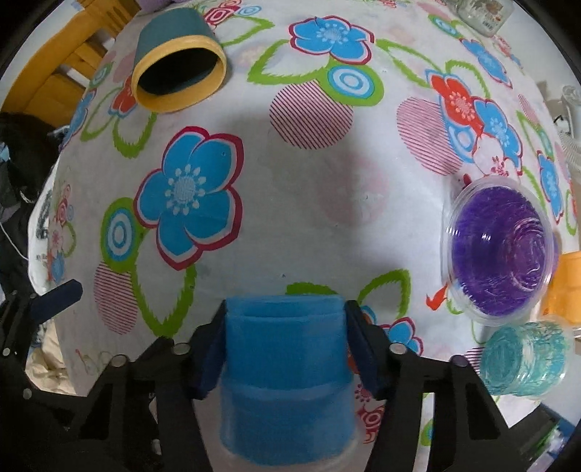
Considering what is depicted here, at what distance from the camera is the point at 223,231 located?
128 millimetres

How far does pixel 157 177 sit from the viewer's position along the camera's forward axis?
0.433 feet

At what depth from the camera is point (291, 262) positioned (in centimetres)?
12.5

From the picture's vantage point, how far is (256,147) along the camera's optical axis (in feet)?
0.42

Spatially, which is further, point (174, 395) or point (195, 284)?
point (195, 284)

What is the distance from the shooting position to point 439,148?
4.66 inches

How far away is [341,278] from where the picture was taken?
4.84 inches

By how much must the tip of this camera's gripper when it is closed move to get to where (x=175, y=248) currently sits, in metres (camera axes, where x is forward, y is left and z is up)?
(0.001, 0.073, 0.036)

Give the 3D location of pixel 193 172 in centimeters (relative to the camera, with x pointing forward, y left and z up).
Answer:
(13.0, 6.2, 4.9)

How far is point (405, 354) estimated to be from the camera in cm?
7.0

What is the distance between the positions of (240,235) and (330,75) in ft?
0.43

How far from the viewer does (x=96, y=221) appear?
0.14 meters

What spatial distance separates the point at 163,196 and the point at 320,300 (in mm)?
120

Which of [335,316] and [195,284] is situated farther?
[195,284]

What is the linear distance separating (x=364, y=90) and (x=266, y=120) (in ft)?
0.24

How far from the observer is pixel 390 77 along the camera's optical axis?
4.74 inches

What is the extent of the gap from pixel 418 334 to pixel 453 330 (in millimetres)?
31

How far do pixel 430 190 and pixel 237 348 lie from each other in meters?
0.14

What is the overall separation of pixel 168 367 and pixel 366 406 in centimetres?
13.1

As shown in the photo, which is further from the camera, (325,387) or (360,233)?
(360,233)

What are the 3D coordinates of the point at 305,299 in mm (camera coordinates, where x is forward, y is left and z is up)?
(90, -7, -21)

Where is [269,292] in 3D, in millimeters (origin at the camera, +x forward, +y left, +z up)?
(125, 11, -25)

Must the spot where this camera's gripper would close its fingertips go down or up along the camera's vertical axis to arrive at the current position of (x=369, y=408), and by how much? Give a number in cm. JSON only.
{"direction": "down", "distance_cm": 7.6}

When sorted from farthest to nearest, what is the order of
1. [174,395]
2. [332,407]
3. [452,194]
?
[452,194], [332,407], [174,395]

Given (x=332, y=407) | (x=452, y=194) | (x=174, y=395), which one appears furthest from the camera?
(x=452, y=194)

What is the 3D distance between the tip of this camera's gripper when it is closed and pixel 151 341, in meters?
0.11

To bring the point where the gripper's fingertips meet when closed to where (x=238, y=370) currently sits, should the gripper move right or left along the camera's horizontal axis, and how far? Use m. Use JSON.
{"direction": "left", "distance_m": 0.022}
